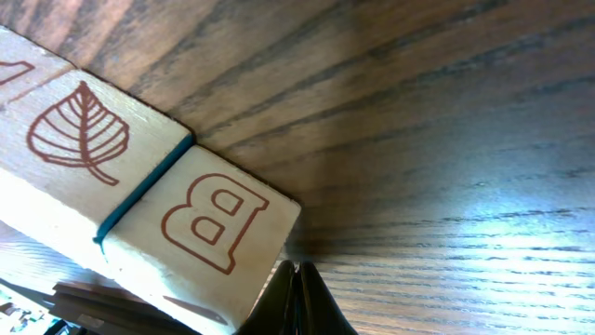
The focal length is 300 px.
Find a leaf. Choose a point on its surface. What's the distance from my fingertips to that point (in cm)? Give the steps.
Where the fingertips would meet: at (294, 277), depth: about 9.5 cm
Leaf: at (77, 135), depth: about 6.7 cm
Forward = object depth - fingertip depth = 6.7 - 9.5 = -2.8 cm
Right of the fingertips: about -4.9 cm
Down from the fingertips: about -4.2 cm
Total distance = sqrt(forward^2 + right^2 + down^2) = sqrt((-2.8)^2 + (-4.9)^2 + (-4.2)^2) = 7.0 cm
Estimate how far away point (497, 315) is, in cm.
7.9
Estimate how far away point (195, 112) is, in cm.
6.7
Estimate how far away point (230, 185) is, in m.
0.075
